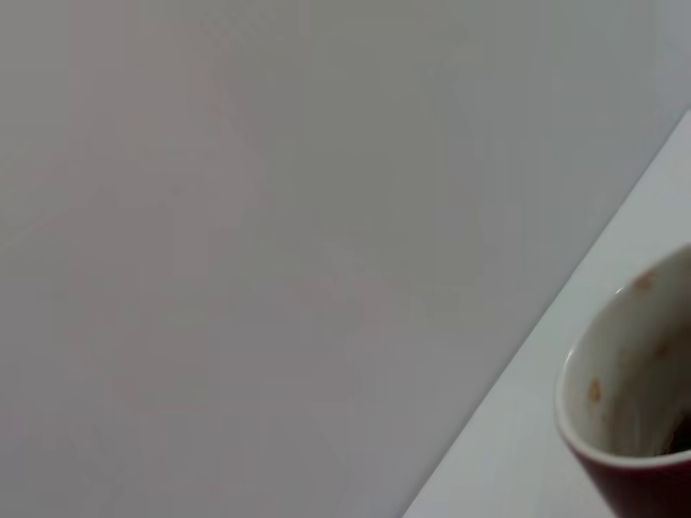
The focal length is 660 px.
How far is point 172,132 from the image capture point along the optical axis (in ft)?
1.087

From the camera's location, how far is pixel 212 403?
1.112ft

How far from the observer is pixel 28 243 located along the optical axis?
1.030ft

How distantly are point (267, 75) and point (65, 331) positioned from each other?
164 mm

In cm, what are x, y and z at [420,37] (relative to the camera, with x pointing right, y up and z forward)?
(4.7, 13.0, 38.2)

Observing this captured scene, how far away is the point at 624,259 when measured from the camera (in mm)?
391

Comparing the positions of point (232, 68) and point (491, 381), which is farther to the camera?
point (491, 381)

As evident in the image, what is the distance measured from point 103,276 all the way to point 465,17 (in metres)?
0.255

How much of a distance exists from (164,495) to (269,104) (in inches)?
8.11

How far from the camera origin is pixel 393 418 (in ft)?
1.245

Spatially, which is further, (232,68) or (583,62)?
(583,62)

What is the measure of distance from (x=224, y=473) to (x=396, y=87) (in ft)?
0.754

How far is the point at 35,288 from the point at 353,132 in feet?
0.596

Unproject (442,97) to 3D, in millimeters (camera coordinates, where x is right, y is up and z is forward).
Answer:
(61, 96, 387)

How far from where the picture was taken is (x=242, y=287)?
1.136ft

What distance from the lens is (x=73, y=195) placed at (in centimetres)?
32.1

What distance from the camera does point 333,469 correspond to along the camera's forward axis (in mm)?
362

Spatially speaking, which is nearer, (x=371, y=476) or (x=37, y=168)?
(x=37, y=168)

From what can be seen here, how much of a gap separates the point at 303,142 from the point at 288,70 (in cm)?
3.9

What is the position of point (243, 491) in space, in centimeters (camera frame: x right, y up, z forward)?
(-4.9, -11.9, 34.2)

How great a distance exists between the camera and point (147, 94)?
0.326 m
